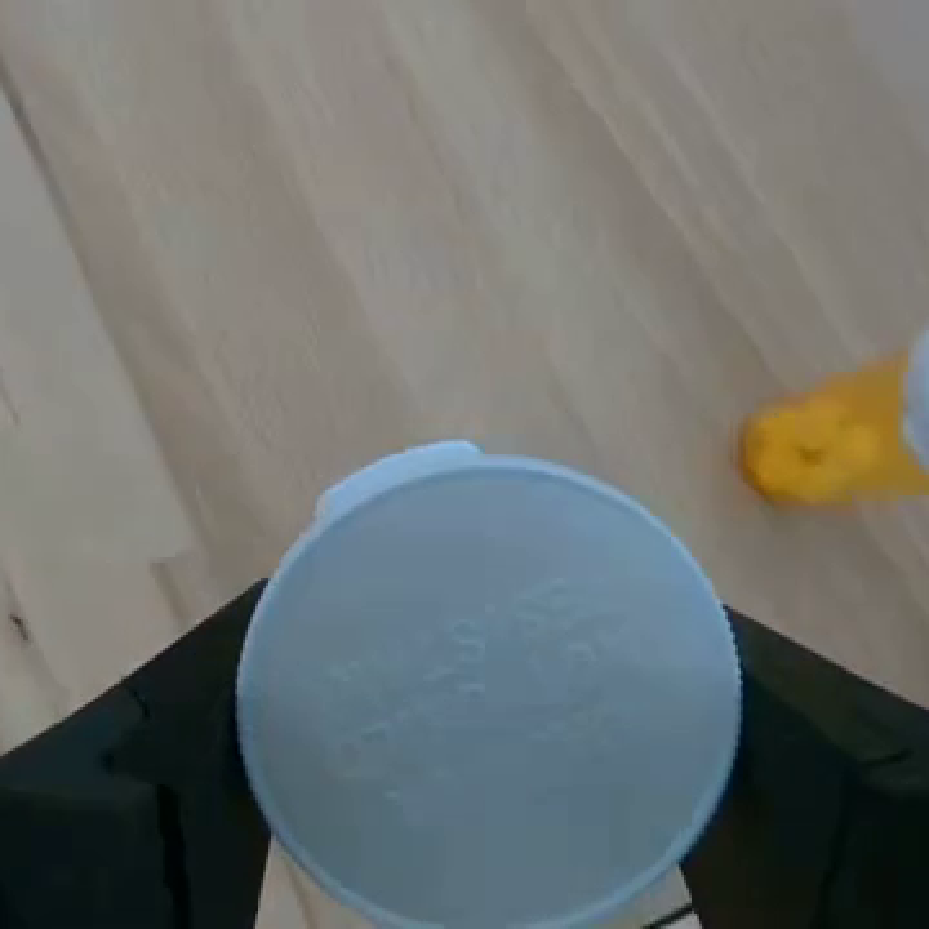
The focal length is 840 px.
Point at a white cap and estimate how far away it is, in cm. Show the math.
Pixel: (491, 682)
Edge pixels: (238, 685), (739, 685)
Span in the image = 739 - 238 = 501 px
Physical span ≈ 4.4 cm
Depth = focal length × physical span / span in the image = 840 × 4.4 / 501 = 7.4 cm
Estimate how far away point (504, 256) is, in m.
0.167
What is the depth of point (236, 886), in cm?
7.9
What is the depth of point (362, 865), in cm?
6.9
